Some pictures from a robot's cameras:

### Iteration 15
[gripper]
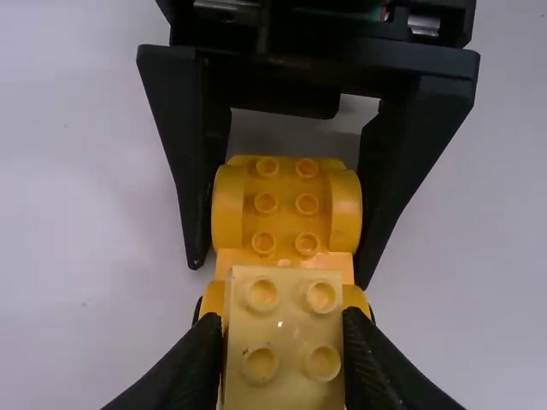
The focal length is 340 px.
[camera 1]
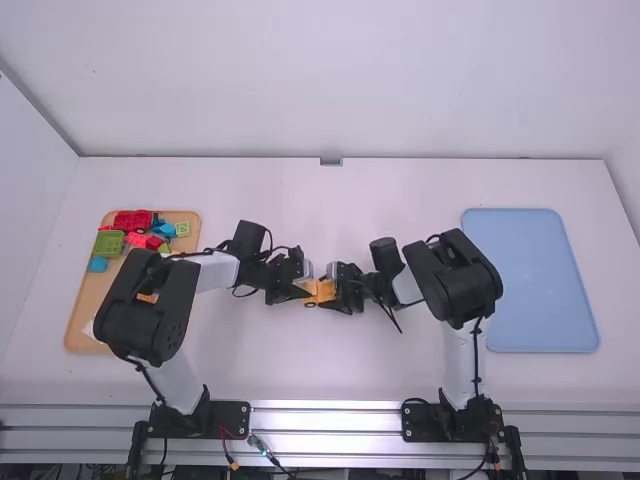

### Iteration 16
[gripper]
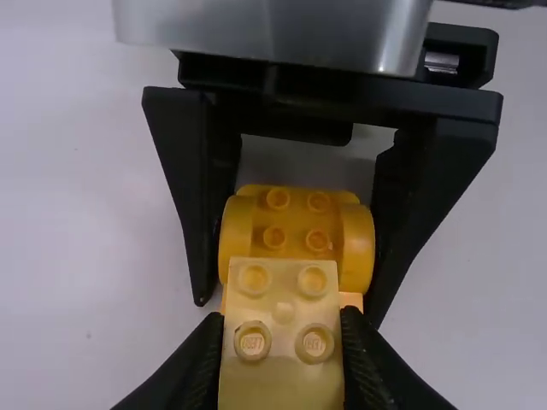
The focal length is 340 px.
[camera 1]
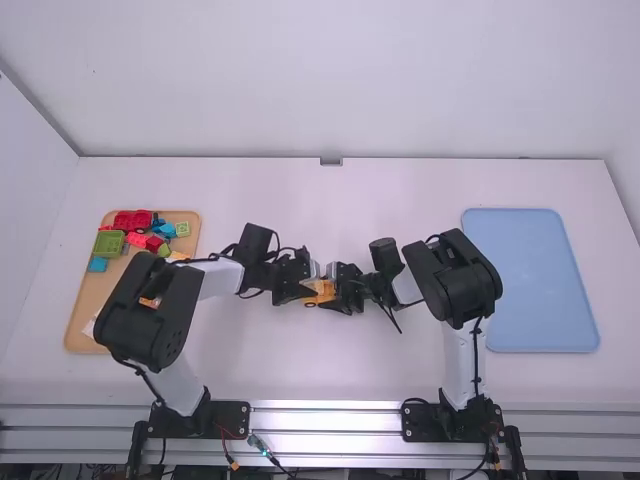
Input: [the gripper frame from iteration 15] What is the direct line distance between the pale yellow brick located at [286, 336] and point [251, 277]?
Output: 1.8 centimeters
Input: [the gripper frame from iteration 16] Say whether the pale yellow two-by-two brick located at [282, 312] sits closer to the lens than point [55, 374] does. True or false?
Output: True
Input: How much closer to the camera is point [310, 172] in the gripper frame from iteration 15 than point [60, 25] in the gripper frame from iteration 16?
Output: 6.2 centimeters
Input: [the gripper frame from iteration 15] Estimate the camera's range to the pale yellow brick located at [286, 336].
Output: 8.7 centimeters
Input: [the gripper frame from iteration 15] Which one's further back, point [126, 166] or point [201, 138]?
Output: Point [126, 166]
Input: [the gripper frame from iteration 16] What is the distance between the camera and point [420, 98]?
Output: 9.3 centimeters
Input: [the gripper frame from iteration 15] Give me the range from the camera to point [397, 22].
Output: 10.0 centimeters
